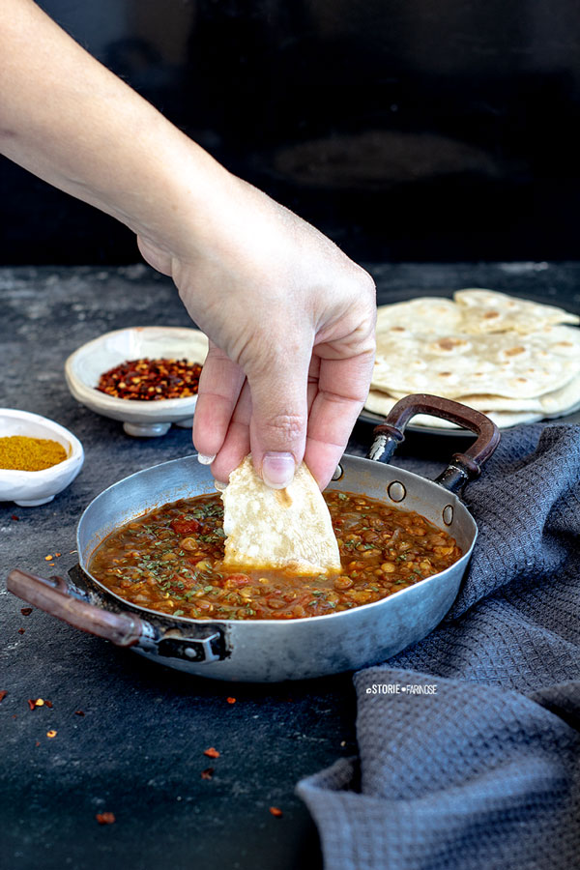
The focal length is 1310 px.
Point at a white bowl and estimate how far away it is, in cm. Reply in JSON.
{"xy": [135, 349], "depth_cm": 102.6}
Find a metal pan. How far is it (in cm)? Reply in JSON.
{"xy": [271, 634], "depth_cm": 61.2}
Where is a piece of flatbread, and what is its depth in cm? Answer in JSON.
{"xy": [277, 524], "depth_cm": 71.2}
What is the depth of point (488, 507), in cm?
76.9
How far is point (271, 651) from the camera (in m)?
0.619
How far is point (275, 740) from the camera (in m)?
0.635
